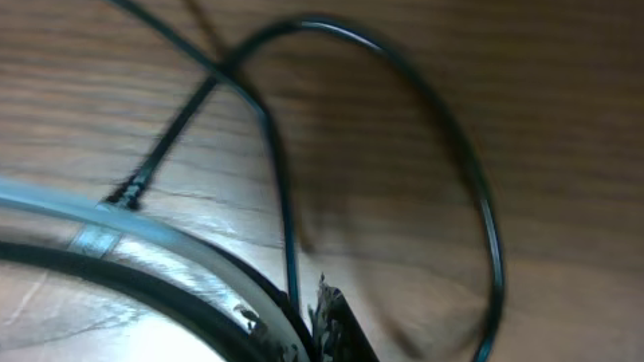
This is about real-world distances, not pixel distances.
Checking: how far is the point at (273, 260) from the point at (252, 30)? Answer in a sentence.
The vector from the point at (273, 260) to the point at (252, 30) has a length of 6.9cm.

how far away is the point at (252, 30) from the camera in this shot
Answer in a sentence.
The depth of the point at (252, 30) is 12.4cm.

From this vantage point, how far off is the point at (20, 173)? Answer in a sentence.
Looking through the camera, the point at (20, 173) is about 12.7cm away.

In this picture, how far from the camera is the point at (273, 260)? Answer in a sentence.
The depth at the point at (273, 260) is 13.4cm.

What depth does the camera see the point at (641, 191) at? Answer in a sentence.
The distance from the camera to the point at (641, 191) is 13.6cm.

